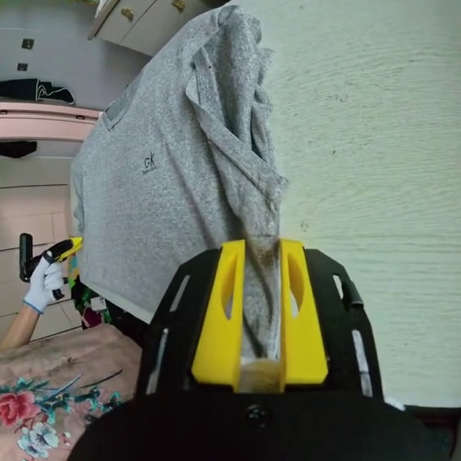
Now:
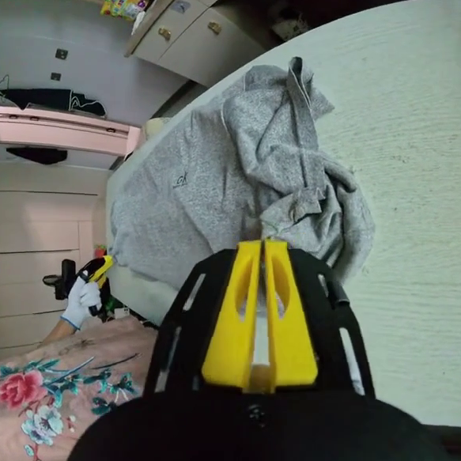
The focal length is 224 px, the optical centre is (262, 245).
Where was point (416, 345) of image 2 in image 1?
[369, 310]
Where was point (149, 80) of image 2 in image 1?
[115, 62]
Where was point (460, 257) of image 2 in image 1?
[415, 203]
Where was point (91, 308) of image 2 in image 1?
[55, 292]
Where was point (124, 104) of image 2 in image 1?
[92, 89]
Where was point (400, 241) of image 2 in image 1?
[341, 188]
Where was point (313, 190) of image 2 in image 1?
moved
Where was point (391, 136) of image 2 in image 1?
[326, 76]
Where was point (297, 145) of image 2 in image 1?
moved
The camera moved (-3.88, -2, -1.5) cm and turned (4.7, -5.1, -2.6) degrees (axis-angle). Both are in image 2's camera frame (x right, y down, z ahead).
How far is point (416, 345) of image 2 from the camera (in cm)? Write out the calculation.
In image 1: (369, 310)
Lens distortion: too large to triangulate
Depth: about 14.1 cm
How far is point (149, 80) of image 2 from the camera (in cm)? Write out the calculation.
In image 1: (115, 62)
Lens distortion: too large to triangulate
Depth: about 129.8 cm
